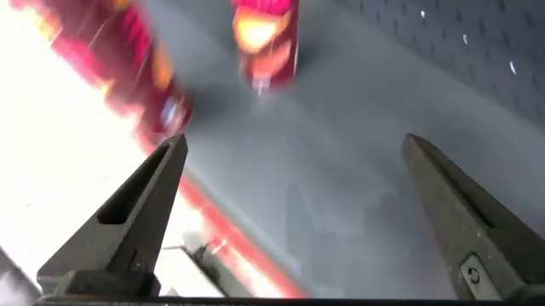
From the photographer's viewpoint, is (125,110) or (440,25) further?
(440,25)

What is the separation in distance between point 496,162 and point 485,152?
0.014 meters

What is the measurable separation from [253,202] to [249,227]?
0.076 feet

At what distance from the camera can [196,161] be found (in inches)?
11.11

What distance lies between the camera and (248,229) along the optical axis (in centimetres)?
25.8

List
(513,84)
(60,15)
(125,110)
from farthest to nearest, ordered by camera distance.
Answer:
(513,84)
(125,110)
(60,15)

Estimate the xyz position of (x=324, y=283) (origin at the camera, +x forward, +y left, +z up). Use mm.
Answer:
(239, -47, -112)

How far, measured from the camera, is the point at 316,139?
293mm

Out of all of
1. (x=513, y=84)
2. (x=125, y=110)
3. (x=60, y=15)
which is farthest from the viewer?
(x=513, y=84)

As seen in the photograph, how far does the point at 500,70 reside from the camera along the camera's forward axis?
299mm

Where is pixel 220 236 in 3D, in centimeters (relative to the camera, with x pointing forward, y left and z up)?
(27.1, 4.8, -8.1)

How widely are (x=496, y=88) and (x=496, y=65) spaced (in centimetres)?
3.0

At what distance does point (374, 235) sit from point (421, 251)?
4.4 centimetres

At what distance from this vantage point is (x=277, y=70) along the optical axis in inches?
11.27

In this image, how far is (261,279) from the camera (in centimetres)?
25.5

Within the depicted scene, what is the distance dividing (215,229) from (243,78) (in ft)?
0.561

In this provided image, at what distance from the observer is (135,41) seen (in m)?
0.191

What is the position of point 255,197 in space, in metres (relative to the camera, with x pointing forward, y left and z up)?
(0.268, 0.014, -0.043)

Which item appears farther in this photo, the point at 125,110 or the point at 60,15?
the point at 125,110

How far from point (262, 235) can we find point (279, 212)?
0.027m

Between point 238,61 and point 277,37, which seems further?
point 238,61

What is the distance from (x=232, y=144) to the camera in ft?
0.951

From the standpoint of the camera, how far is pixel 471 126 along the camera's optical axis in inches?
11.85
